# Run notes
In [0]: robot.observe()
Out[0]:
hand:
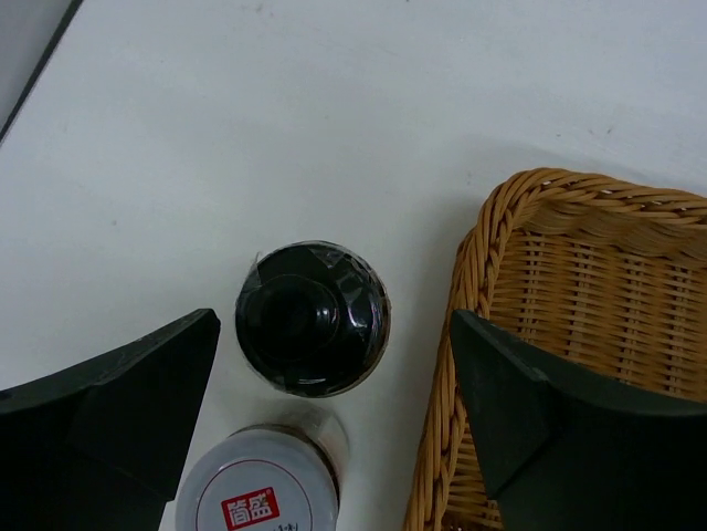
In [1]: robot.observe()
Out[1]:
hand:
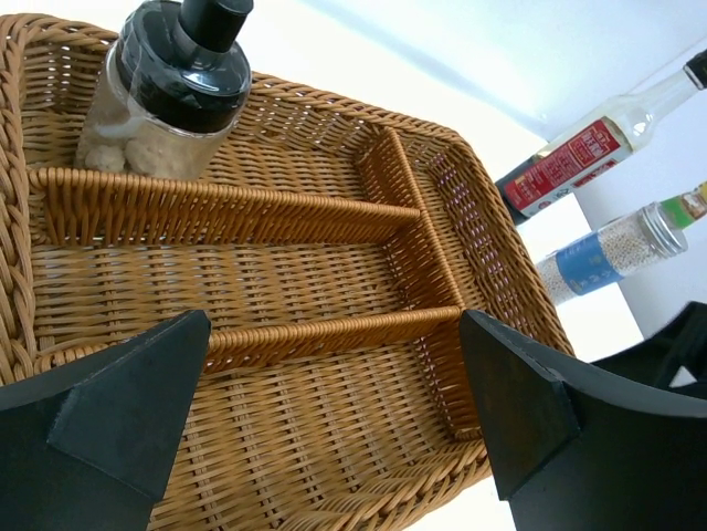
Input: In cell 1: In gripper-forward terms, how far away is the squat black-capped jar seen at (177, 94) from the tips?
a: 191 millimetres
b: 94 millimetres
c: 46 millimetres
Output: b: 94 millimetres
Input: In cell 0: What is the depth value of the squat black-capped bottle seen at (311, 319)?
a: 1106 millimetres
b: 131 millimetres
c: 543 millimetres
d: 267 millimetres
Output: b: 131 millimetres
